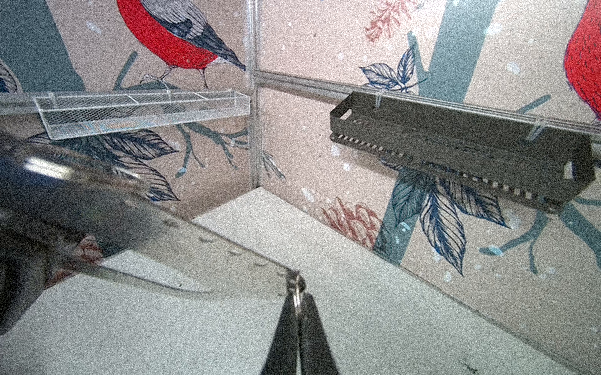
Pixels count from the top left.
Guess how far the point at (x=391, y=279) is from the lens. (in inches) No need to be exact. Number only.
23
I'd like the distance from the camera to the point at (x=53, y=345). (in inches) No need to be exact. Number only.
15
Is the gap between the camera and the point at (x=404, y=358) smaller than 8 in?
nope
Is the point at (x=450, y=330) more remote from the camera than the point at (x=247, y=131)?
nope
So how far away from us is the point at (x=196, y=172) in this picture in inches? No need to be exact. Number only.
29
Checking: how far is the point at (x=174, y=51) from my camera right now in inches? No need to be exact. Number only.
22
